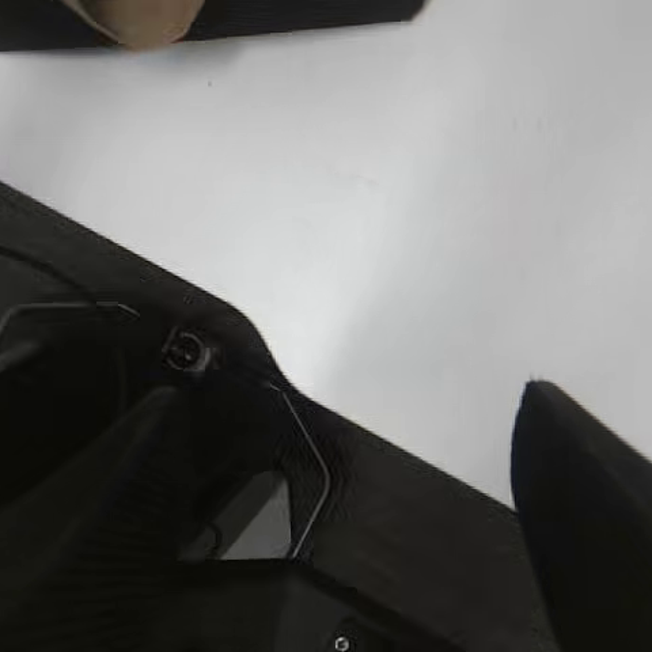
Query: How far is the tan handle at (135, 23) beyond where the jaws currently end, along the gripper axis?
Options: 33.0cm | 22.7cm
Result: 22.7cm
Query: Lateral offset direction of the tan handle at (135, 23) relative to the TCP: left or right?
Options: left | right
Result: left
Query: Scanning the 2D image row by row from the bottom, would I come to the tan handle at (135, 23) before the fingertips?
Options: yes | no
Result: no
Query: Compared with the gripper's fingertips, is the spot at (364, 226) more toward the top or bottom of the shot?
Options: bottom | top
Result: top
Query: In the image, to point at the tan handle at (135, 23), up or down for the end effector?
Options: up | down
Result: up
